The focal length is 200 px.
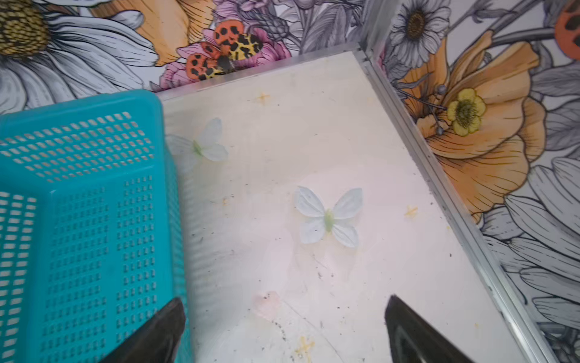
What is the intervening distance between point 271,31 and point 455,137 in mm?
364

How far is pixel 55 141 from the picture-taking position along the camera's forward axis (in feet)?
0.866

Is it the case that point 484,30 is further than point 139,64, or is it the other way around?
point 139,64

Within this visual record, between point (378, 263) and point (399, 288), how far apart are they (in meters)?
0.037

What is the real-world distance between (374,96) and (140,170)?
0.418 metres

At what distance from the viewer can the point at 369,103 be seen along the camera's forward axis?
1.200 ft

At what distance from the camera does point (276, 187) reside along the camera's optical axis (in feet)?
1.037

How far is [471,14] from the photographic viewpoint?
273mm

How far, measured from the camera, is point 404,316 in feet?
0.255

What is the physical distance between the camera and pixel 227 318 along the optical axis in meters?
0.260

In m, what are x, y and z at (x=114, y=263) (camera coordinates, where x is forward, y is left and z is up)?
(0.281, 0.235, -0.091)

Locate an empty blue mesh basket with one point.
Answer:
[78,220]

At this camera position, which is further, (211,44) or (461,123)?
(211,44)

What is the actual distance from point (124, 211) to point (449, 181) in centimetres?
54.4

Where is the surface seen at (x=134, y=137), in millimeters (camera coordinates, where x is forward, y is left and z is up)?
(285, 210, 72)

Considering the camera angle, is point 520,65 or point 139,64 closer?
point 520,65

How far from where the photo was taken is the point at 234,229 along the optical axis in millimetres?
296

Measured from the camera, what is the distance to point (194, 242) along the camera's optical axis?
29.1 centimetres
